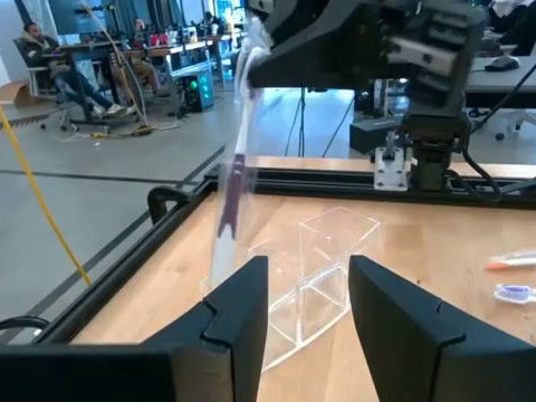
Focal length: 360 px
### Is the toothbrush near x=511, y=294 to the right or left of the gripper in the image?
right

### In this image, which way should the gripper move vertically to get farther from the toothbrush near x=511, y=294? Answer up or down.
up

